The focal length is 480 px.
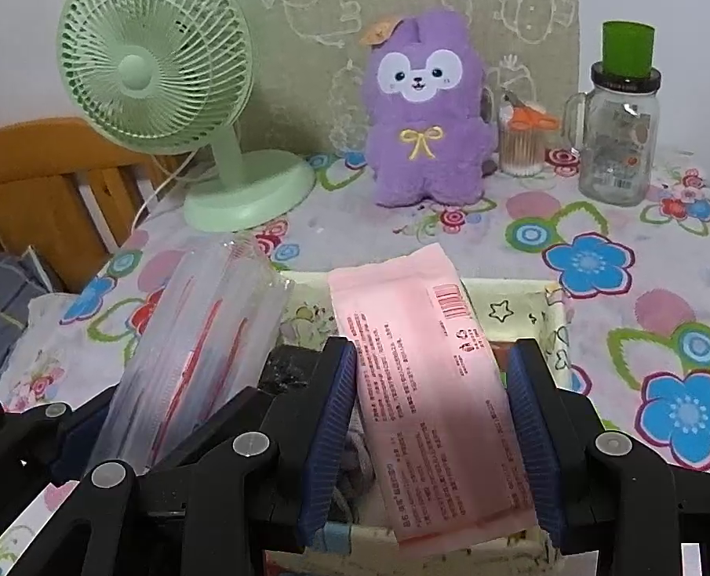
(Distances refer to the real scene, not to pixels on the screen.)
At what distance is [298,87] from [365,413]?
22.33 inches

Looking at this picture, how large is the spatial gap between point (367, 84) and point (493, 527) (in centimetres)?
48.7

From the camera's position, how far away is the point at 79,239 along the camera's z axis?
873mm

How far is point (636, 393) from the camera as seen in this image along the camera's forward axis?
0.286 metres

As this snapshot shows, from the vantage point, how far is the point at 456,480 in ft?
0.347

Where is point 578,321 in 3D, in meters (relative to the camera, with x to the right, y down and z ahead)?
(0.171, 0.029, 0.346)

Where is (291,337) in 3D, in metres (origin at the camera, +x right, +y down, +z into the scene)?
(-0.042, 0.033, 0.319)

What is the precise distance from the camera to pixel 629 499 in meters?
0.062

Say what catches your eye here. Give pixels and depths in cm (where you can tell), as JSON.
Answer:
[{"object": "flat pink packet", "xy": [427, 384], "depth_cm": 12.0}, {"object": "flowered tablecloth", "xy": [671, 321], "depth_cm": 32.1}, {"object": "clear sleeve", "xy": [200, 360]}]

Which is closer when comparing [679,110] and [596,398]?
[596,398]

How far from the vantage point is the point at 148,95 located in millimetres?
392

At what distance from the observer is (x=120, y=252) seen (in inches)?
21.62

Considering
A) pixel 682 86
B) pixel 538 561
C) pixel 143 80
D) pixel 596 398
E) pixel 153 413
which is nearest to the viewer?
pixel 153 413

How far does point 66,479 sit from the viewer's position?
0.108 m

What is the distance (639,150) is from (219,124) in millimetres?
417

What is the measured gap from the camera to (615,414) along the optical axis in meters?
0.279

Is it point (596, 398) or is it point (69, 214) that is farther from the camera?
point (69, 214)

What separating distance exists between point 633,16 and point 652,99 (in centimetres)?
15.4
